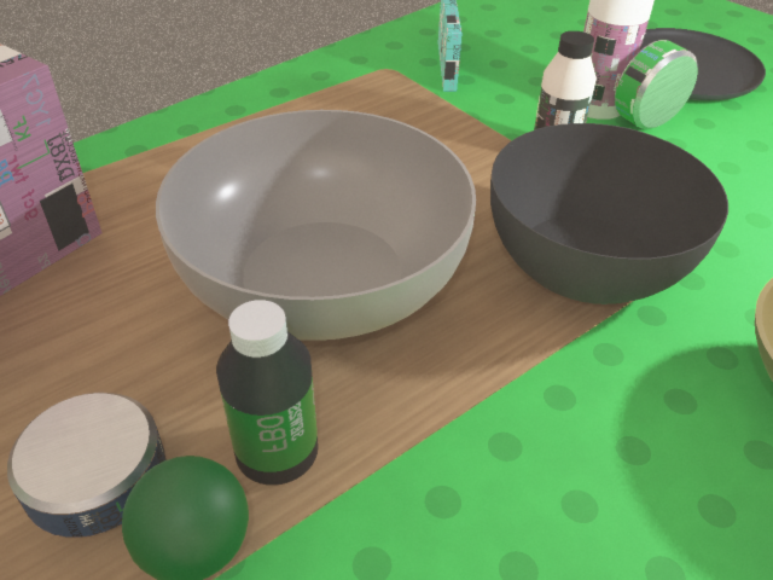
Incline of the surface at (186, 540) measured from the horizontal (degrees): 50 deg
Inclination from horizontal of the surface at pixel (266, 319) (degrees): 0 deg
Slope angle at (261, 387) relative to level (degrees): 60 deg
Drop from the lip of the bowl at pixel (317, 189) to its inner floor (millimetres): 79 millimetres
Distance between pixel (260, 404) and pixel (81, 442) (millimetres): 120 millimetres
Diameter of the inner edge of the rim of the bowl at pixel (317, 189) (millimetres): 225 millimetres
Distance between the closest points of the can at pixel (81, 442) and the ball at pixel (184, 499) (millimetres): 8 millimetres
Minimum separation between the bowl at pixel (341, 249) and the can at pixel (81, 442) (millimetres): 76 millimetres
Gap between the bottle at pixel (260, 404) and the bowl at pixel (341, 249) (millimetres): 23 millimetres
